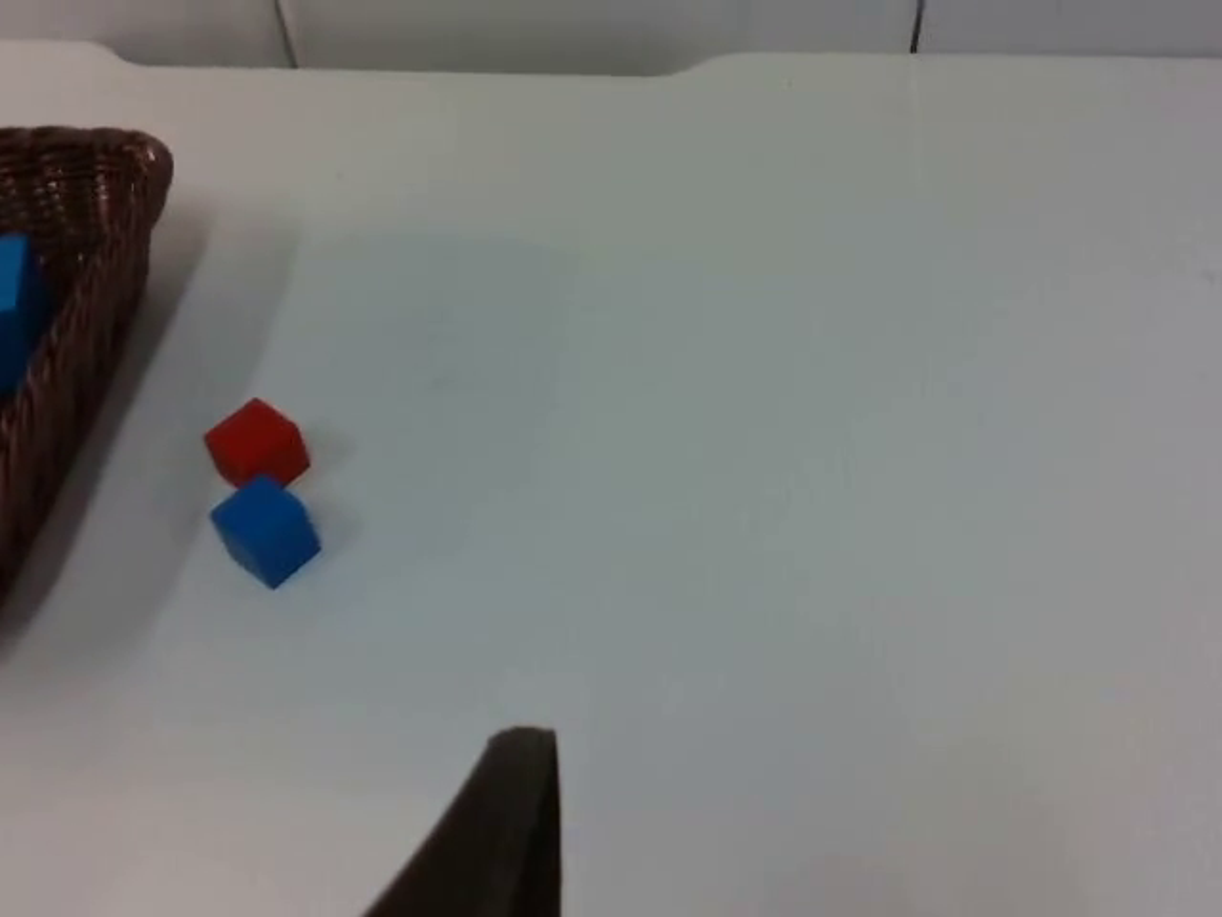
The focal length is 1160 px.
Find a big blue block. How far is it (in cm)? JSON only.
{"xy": [35, 319], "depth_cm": 54.0}
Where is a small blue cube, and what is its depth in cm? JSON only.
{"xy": [264, 526], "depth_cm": 47.4}
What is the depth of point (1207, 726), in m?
0.42
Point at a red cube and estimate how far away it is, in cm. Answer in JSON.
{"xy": [256, 440], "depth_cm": 50.8}
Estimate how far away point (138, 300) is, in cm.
58.9
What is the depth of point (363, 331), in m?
0.59
